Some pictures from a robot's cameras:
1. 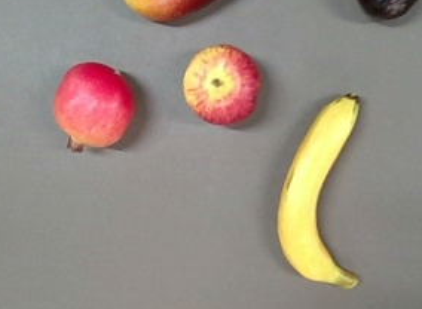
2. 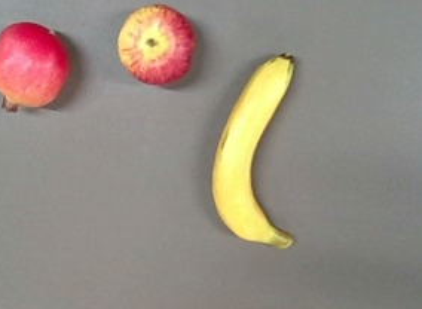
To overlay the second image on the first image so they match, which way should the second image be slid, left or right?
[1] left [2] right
[2] right
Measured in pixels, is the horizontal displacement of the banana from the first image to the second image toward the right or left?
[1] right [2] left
[2] left
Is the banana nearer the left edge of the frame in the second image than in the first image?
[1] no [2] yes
[2] yes
